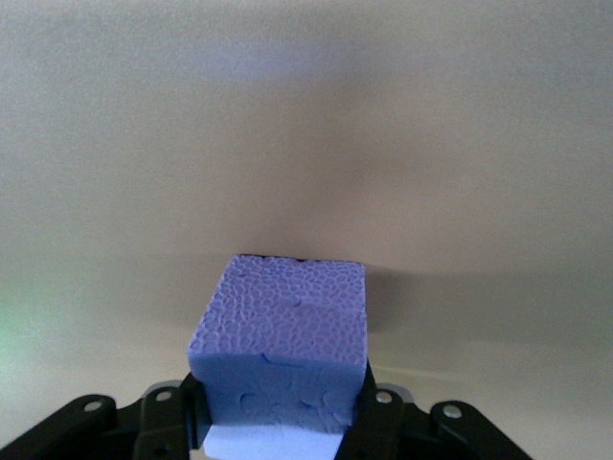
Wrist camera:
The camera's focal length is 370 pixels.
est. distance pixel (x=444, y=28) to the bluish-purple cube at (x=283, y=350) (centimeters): 10.6
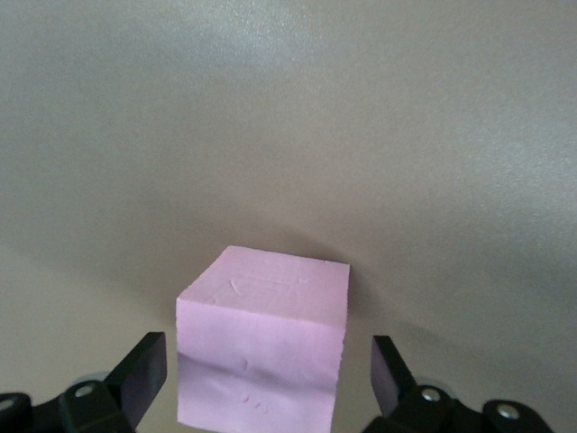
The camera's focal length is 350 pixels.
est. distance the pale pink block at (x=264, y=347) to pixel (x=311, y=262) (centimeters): 5.5
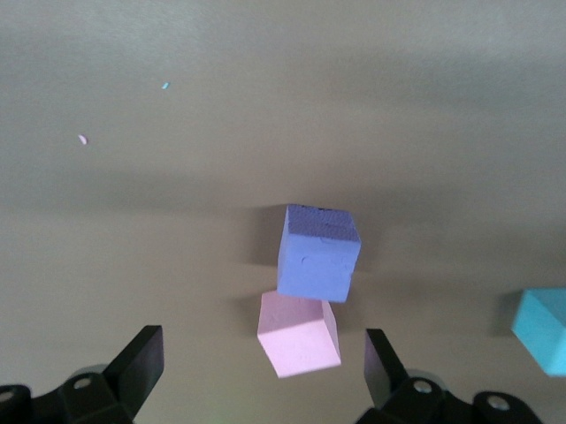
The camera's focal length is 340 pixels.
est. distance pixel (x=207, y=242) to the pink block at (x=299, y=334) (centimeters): 12.2
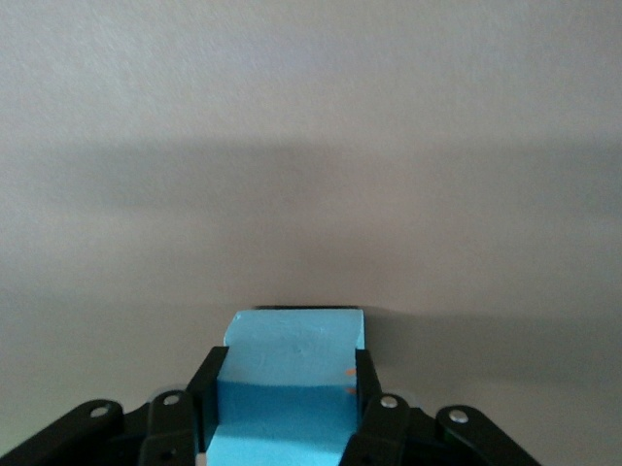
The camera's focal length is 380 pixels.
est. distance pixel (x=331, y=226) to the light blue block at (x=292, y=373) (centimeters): 6.6
